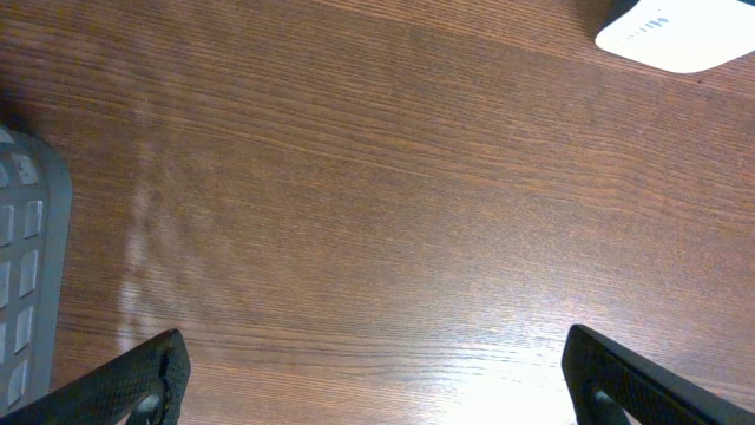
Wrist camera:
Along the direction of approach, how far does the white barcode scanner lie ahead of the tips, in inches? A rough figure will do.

8

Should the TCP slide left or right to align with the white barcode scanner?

right

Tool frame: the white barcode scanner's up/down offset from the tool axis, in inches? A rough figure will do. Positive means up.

3

